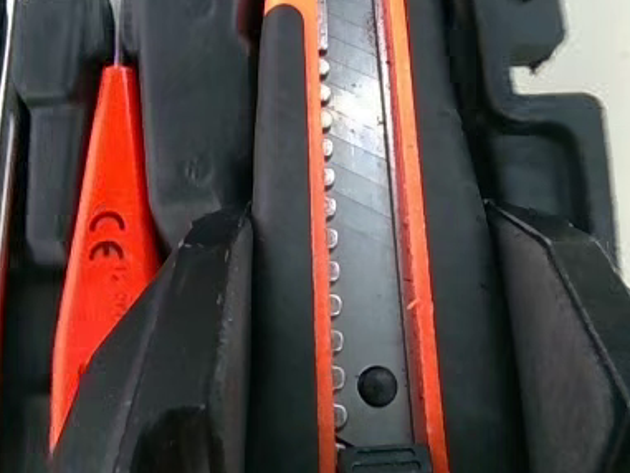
Prompt: The orange-and-black utility knife at (359, 207) is how far from the camera?
Response: 9.0 centimetres

Prompt: For this image, determine the depth of the slim orange screwdriver at (100, 272).
Response: 10.2 centimetres

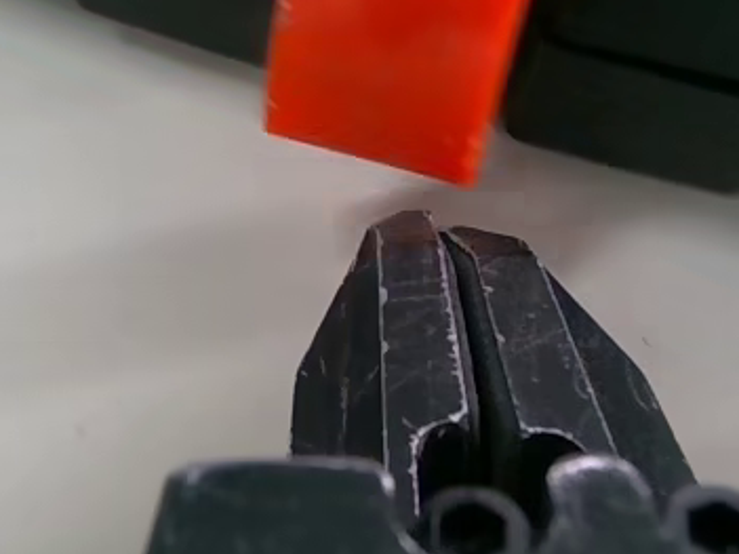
Prompt: The small orange latch at (409, 1) is how far from the camera?
Response: 8.2 centimetres

Prompt: For this image, determine the depth of point (340, 7).
Response: 8.2 centimetres

